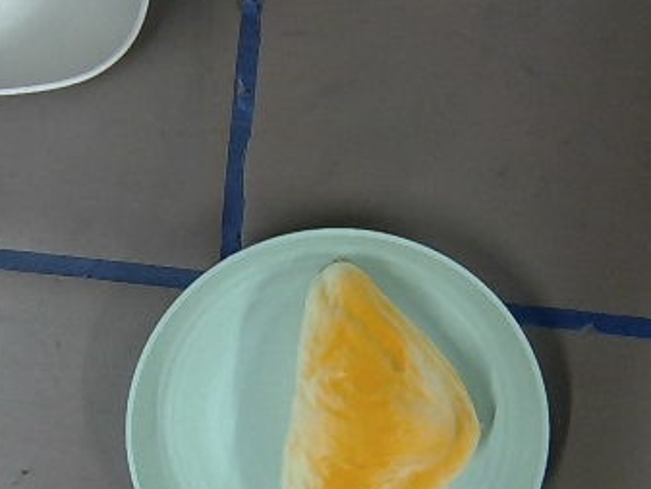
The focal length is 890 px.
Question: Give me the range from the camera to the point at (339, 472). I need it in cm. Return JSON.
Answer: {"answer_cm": 39.8}

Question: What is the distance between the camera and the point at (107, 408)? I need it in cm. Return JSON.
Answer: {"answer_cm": 43.8}

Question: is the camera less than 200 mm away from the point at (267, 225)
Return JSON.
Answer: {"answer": false}

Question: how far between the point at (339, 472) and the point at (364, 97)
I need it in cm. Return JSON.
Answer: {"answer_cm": 17.3}

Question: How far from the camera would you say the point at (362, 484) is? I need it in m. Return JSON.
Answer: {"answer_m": 0.401}

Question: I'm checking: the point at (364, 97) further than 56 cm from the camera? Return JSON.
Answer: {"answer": false}

